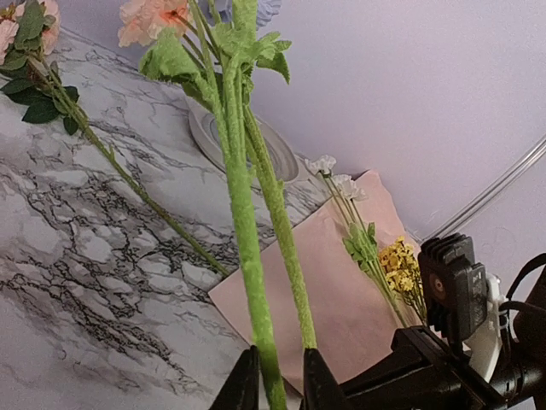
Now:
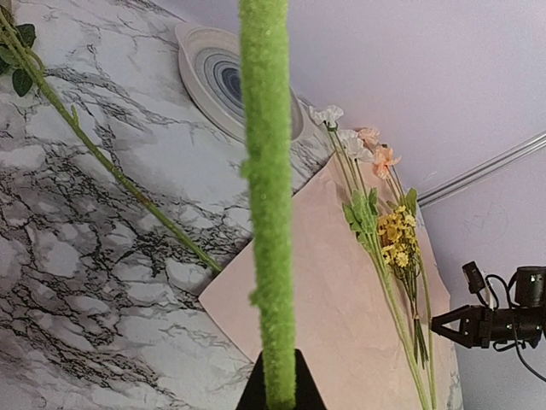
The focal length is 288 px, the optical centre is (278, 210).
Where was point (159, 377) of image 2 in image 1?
[171, 352]
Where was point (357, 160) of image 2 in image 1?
[352, 200]
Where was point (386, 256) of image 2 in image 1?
[390, 282]
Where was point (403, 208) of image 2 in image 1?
[402, 238]
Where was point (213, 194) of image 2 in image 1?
[222, 220]
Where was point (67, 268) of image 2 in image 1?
[101, 256]
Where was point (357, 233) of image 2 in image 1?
[359, 262]
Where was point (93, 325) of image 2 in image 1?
[117, 301]
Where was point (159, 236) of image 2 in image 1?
[176, 244]
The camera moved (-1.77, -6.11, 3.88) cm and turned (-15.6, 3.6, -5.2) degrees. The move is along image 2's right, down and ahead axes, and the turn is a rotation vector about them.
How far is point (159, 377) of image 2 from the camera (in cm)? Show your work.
In image 1: (171, 352)
Lens distortion: too large to triangulate
Depth ≈ 14.5 cm
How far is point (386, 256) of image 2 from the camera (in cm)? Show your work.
In image 1: (390, 282)
Lens distortion: too large to triangulate
Depth ≈ 42.0 cm
